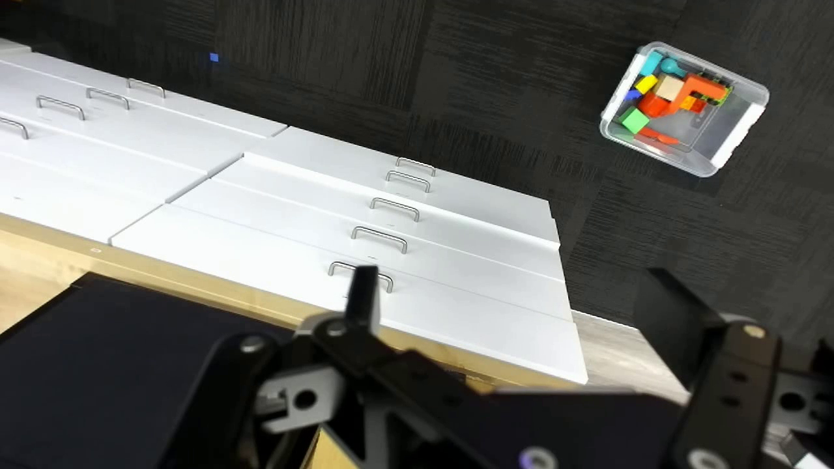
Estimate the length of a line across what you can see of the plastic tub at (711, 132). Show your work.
Real size ~ 34.6 cm
Edge pixels: (619, 83), (743, 136)
Size in pixels = sqrt((743 - 619)**2 + (136 - 83)**2) = 135 px
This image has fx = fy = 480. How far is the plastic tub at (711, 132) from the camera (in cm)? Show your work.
Depth = focal length * real size / size in pixels = 480 * 34.6 / 135 = 123.0 cm
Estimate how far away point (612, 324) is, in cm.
170.7
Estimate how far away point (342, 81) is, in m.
1.450
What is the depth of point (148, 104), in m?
1.291
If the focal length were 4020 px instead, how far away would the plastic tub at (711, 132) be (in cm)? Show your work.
Depth = focal length * real size / size in pixels = 4020 * 34.6 / 135 = 1030.3 cm
